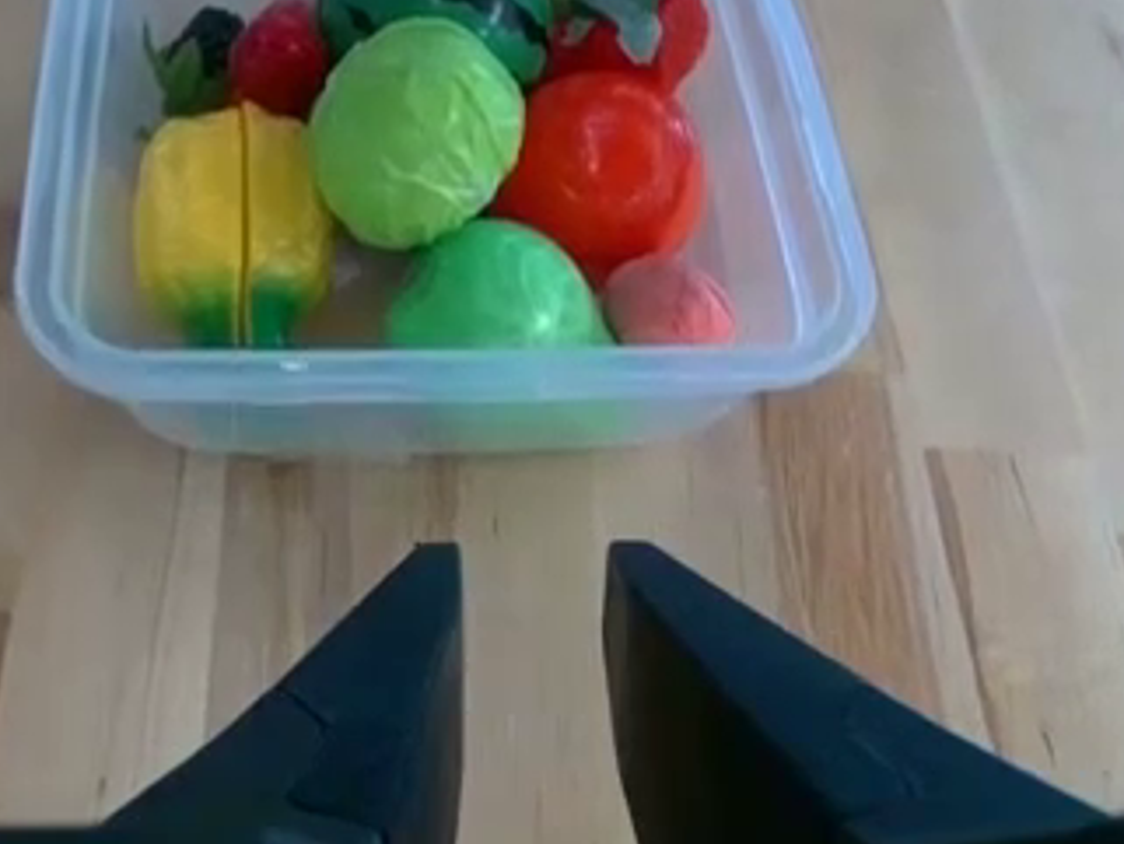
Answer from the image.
[request] If the arm swaps the places of the red tomato @ [604, 187] and the Produce @ [414, 113], which way does the red tomato @ [604, 187] travel in the image, left or right?
A. right
B. left
[reply] B.
[request] Going left to right through the image, is the red tomato @ [604, 187] the first of the Produce @ [414, 113] and the red tomato @ [604, 187] you would count?
A. no
B. yes
[reply] A.
